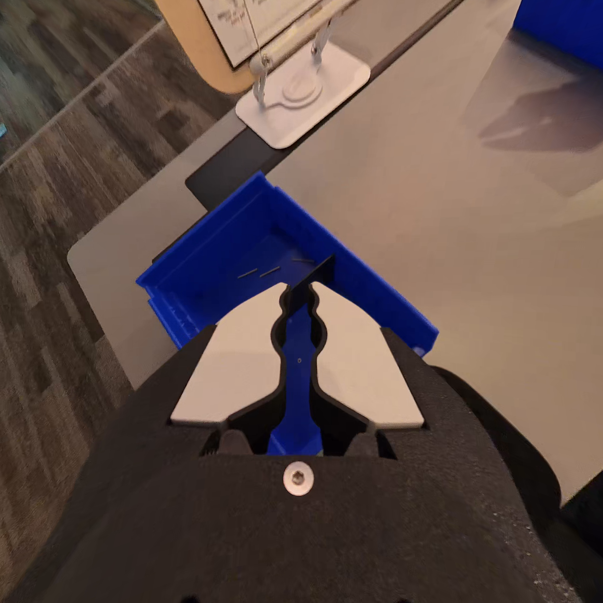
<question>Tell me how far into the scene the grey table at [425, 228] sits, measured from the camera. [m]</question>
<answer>Around 0.363 m.</answer>
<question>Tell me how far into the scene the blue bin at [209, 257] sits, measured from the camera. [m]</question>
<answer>Around 0.366 m.</answer>
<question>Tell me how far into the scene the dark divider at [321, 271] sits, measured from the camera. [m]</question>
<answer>Around 0.316 m.</answer>
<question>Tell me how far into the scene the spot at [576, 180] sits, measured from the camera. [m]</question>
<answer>Around 0.338 m.</answer>
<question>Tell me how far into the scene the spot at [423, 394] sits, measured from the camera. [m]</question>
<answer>Around 0.071 m.</answer>
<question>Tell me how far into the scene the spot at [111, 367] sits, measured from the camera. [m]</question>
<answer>Around 1.264 m.</answer>
